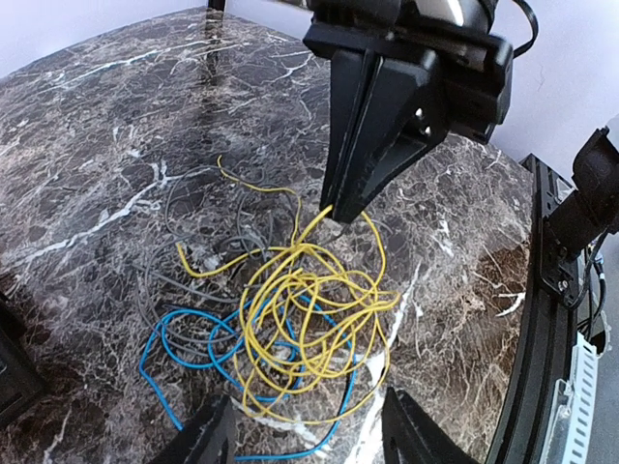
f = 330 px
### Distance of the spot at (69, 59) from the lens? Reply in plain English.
35.4cm or so.

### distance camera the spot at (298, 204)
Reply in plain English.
27.5cm, roughly.

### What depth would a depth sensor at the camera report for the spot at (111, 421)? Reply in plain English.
Maybe 14.6cm.

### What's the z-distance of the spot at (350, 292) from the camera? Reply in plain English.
Maybe 23.3cm.

